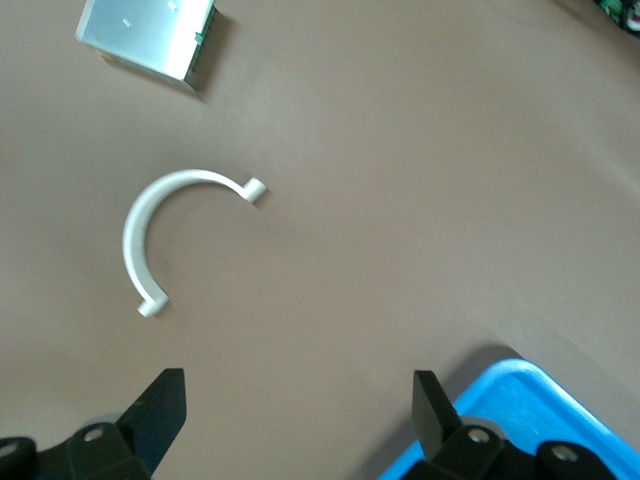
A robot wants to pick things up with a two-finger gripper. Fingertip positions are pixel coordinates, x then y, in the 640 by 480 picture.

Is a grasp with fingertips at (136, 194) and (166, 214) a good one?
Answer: Yes

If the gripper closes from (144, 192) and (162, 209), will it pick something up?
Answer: Yes

